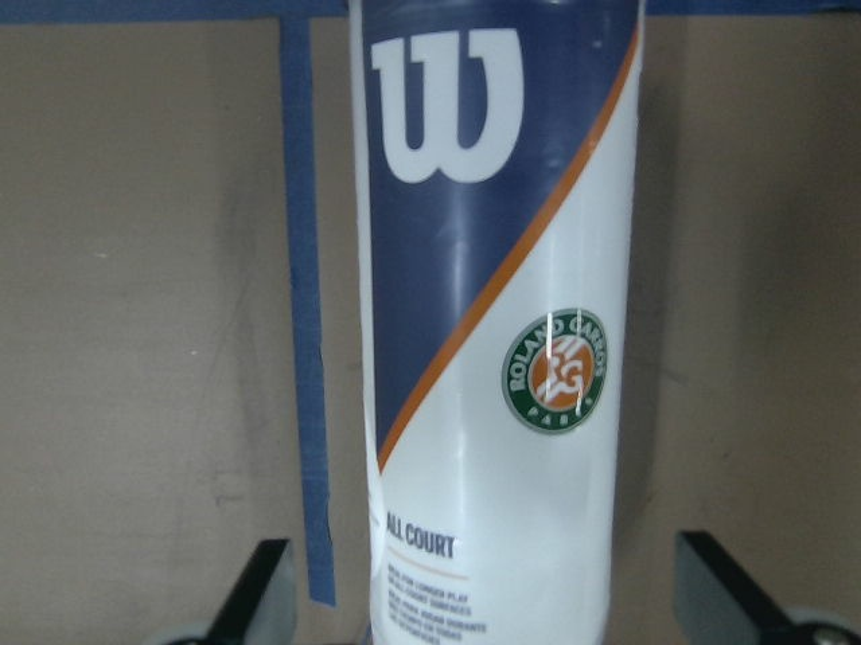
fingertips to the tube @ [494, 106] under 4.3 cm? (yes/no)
no
